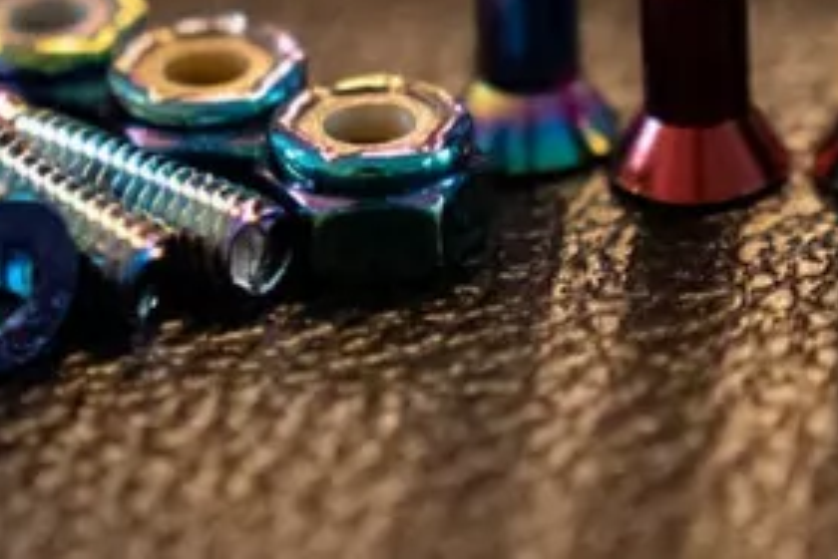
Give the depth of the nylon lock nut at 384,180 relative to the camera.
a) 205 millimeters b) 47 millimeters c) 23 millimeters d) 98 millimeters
a
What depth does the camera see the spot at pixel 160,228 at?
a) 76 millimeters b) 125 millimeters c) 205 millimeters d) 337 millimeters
c
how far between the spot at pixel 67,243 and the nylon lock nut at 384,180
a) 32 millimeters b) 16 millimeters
b
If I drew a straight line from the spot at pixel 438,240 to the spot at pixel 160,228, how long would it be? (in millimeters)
13 millimeters.
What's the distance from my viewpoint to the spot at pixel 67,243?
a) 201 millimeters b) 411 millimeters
a
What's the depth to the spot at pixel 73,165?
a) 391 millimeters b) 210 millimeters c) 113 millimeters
b
